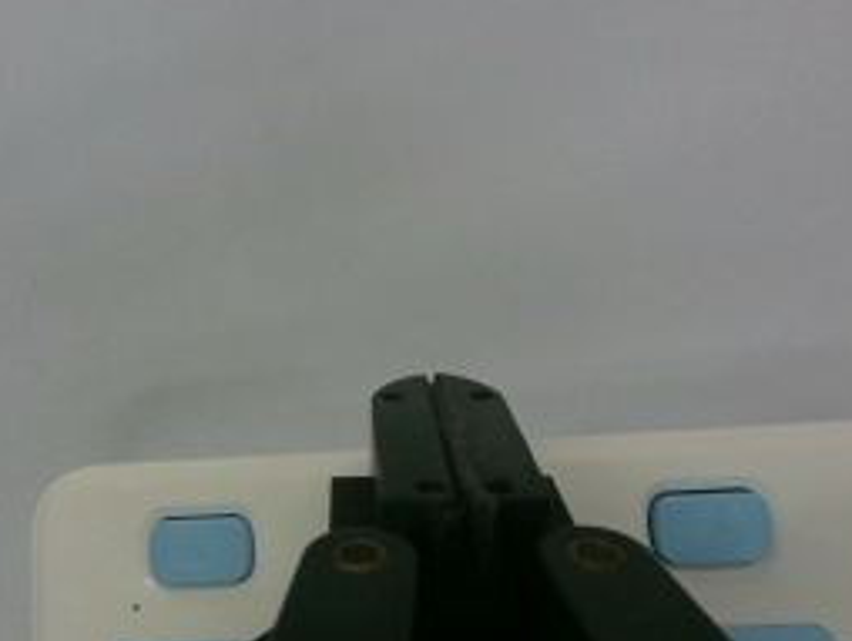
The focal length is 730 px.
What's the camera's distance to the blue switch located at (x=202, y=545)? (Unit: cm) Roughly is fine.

13cm

